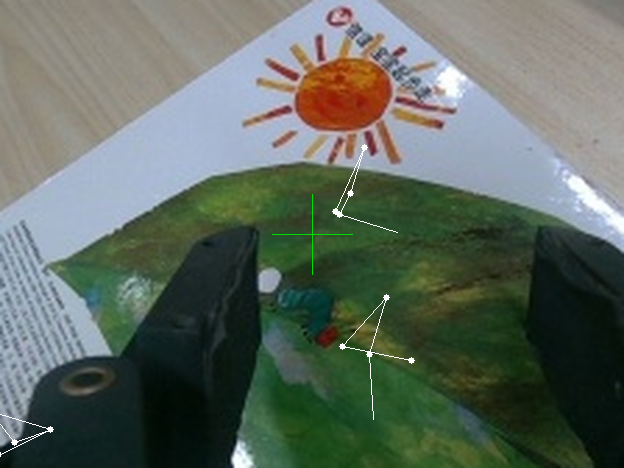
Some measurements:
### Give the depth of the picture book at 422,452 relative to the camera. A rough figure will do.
approx. 10 cm

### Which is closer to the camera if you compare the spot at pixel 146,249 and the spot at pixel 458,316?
the spot at pixel 458,316

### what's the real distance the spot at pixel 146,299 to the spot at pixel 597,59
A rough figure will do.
approx. 12 cm

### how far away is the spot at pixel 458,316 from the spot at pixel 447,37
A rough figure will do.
approx. 8 cm

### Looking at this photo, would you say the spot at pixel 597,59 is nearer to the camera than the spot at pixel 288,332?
no

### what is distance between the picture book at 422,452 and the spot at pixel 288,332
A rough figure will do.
approx. 3 cm

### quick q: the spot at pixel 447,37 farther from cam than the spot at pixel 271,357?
yes

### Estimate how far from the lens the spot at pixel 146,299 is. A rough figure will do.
approx. 14 cm

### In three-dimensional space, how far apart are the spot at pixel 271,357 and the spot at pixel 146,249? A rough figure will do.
approx. 4 cm

